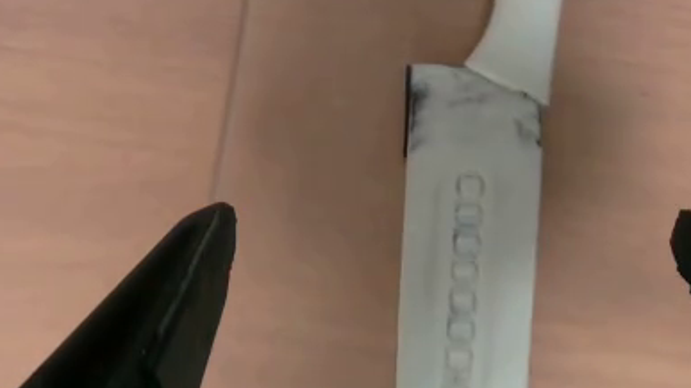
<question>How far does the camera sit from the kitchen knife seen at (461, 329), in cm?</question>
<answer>17.8 cm</answer>
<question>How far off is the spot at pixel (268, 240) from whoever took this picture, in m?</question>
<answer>0.205 m</answer>
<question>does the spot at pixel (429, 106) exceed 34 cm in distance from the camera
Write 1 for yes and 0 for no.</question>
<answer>0</answer>
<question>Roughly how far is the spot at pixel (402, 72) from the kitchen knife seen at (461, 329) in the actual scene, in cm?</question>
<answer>9.3 cm</answer>
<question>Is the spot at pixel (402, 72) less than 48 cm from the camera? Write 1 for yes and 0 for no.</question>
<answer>1</answer>
